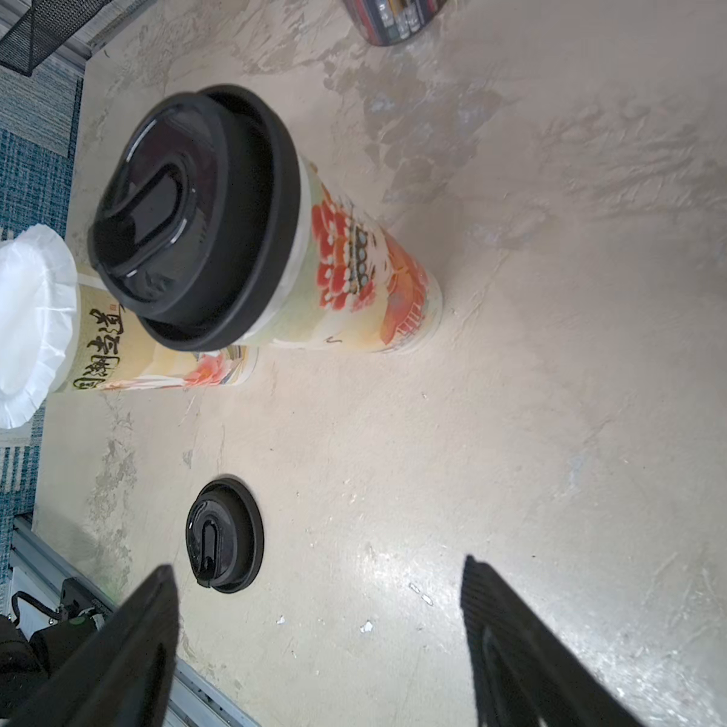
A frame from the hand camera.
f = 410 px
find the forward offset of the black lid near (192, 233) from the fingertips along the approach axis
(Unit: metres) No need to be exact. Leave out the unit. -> 0.07
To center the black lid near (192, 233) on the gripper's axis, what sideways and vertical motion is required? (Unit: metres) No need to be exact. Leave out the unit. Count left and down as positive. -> (0.04, -0.06)
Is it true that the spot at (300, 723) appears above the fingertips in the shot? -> no
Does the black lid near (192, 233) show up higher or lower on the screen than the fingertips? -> higher
